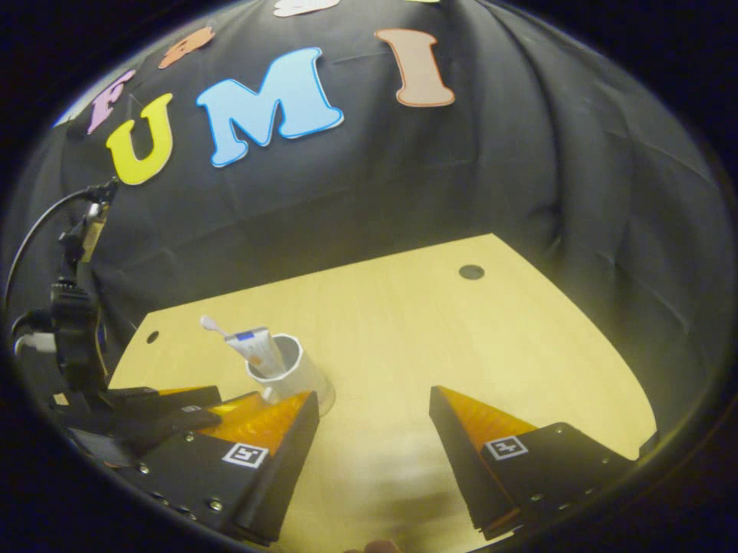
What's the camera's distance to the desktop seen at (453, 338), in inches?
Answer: 14.4in
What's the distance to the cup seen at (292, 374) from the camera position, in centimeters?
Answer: 24.1cm
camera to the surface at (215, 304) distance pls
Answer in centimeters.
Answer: 58.2cm
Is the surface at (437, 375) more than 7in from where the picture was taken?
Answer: Yes
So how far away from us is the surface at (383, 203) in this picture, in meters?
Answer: 0.584m
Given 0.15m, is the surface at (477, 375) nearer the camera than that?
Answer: No
